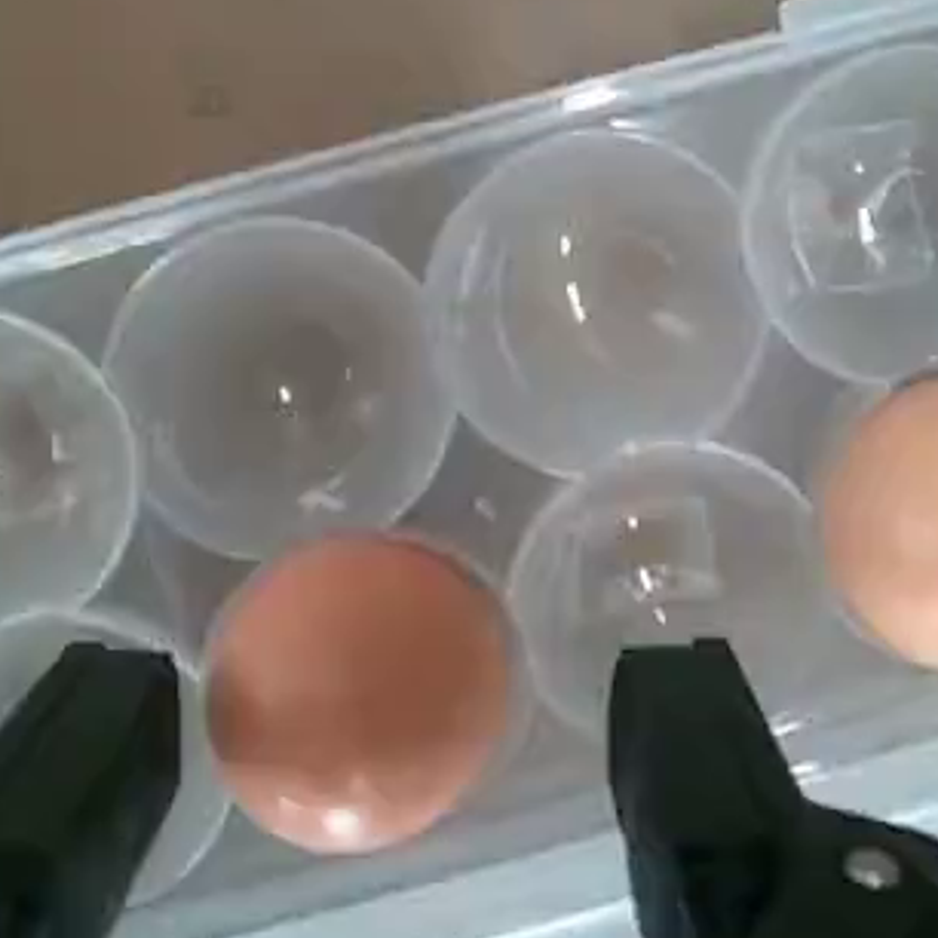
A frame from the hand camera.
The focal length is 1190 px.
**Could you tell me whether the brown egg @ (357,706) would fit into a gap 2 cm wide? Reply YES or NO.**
NO

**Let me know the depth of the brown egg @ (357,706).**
15.6 cm

